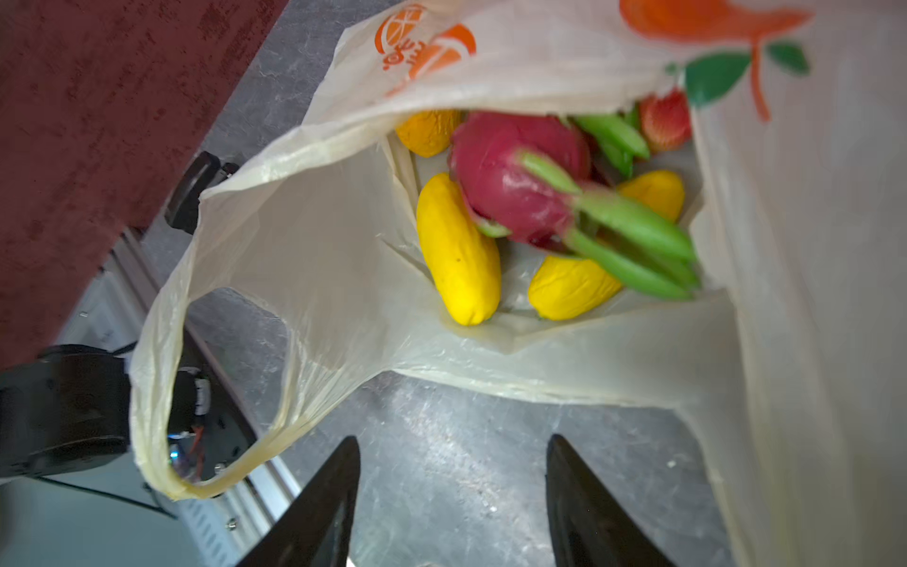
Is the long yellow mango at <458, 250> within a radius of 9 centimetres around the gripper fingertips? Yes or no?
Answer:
No.
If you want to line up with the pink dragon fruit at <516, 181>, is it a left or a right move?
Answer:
The pink dragon fruit at <516, 181>? right.
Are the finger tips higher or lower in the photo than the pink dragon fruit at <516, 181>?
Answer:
In the photo, the finger tips appear lower than the pink dragon fruit at <516, 181>.
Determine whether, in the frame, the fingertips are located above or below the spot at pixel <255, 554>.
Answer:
The fingertips appear above the spot at pixel <255, 554> in the frame.
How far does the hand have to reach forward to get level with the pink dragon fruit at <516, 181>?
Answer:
Looks like 0.129 metres.
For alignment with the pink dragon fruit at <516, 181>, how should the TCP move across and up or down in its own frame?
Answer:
The gripper should go 0.039 metres right and 0.051 metres up.
